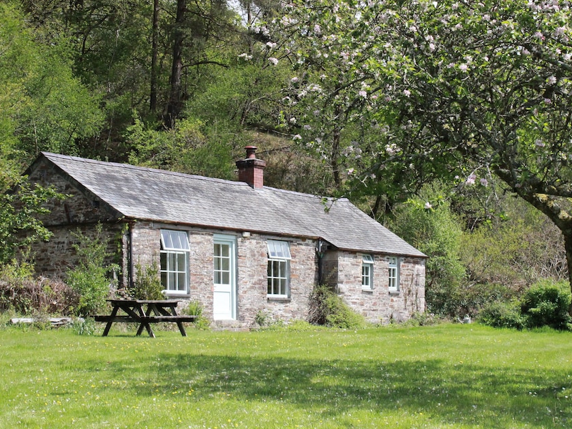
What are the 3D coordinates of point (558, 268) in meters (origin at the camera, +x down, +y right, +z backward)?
(2.22, 11.22, -31.30)

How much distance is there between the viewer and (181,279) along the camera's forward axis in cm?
2095

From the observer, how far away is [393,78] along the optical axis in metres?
9.24

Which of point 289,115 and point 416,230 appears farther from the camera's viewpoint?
point 416,230

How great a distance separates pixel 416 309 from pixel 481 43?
20.7 m

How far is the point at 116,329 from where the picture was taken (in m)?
18.3

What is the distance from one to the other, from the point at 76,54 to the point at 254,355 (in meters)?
26.9

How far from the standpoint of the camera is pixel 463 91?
9.04 meters

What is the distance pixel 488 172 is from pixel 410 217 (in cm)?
2425

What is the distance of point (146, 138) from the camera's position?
116 ft

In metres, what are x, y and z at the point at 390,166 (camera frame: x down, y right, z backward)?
(-0.61, 1.33, -9.65)

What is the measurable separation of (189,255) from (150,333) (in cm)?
453

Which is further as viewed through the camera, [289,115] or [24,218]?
[24,218]

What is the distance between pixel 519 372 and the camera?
12248mm

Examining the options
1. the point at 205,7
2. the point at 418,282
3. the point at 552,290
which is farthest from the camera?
the point at 205,7

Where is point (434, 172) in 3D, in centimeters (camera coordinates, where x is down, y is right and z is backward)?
(-57, 203, -1042)

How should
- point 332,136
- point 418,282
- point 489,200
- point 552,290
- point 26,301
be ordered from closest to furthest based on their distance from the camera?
point 489,200, point 332,136, point 26,301, point 552,290, point 418,282

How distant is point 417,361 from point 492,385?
305 centimetres

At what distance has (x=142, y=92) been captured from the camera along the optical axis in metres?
41.2

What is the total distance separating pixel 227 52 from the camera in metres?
40.0

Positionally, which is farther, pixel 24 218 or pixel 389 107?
pixel 24 218

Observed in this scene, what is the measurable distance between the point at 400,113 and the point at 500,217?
223cm

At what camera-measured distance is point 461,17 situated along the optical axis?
937cm
